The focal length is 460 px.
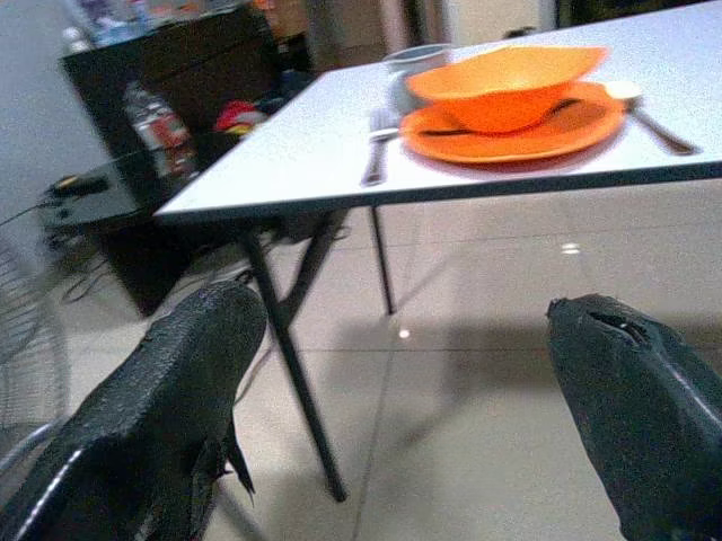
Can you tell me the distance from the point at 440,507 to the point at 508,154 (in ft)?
2.31

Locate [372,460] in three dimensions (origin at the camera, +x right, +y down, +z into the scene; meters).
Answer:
(0.016, 0.394, 0.957)

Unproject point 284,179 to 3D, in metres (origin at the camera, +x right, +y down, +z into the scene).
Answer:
(-0.089, -0.102, 0.506)

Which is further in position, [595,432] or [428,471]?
[428,471]

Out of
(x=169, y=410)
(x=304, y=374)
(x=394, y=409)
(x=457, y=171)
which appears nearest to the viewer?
(x=169, y=410)

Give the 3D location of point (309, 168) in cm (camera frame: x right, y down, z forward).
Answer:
(-6.3, -11.7, 51.9)

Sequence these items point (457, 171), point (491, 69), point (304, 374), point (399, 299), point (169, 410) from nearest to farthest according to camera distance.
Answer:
1. point (169, 410)
2. point (457, 171)
3. point (491, 69)
4. point (304, 374)
5. point (399, 299)

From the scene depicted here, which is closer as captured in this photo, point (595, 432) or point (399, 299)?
point (595, 432)

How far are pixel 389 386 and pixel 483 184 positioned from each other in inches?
30.91

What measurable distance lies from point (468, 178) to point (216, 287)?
1.164ft

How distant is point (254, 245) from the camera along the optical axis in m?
0.57

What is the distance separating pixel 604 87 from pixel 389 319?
0.89m

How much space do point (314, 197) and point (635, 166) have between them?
28.2cm

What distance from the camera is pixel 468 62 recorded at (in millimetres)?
543

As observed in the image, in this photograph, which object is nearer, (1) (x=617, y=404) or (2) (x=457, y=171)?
(1) (x=617, y=404)

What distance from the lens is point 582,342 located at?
85 mm

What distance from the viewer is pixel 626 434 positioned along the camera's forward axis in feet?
0.24

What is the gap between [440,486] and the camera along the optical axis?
2.900ft

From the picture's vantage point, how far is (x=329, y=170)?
1.638ft

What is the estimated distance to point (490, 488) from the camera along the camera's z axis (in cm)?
85.9

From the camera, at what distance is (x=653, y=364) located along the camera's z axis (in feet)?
0.22

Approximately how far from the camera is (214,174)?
581mm

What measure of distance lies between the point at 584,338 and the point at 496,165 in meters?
0.36
